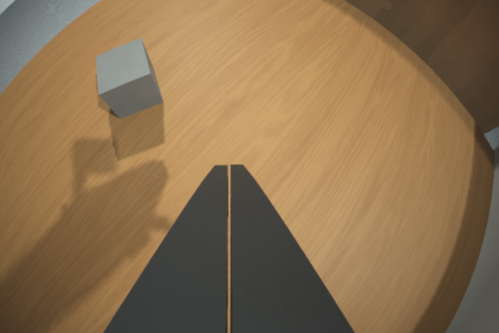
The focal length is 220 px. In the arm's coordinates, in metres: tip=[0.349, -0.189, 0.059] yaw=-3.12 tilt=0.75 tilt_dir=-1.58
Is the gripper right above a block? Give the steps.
Block: at (127, 79)
Spot straight below the gripper: (225, 197)
Error right in the image ≈ -0.095 m
Error up in the image ≈ 0.100 m
Image right, in the arm's axes = (cos(yaw), sin(yaw)) = (cos(-3.12), sin(-3.12)) = (-1.000, -0.022)
Image up, in the arm's axes = (-sin(yaw), cos(yaw)) = (0.022, -1.000)
Move = error right × image right + error up × image up = -0.095 × (-1.000, -0.022) + 0.100 × (0.022, -1.000) = (0.097, -0.098) m
New position = tip + move = (0.349, -0.189) + (0.097, -0.098) = (0.446, -0.287) m
Length of the move = √(0.097² + (-0.098)²) = 0.138 m
Lined up (within 0.02 m)? 0.138 ≥ 0.02, so no
